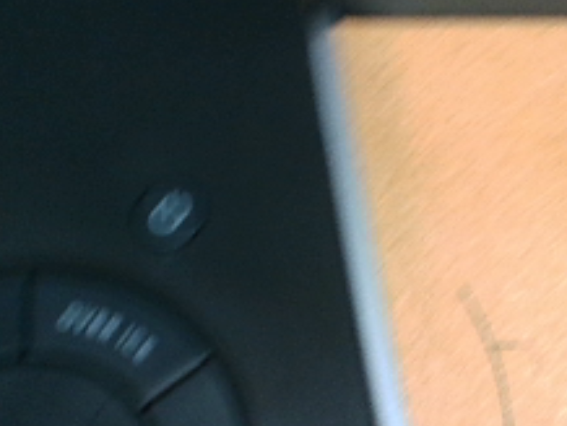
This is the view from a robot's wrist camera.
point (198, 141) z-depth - 146 mm.
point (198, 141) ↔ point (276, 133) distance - 15 mm.
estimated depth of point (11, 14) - 152 mm.
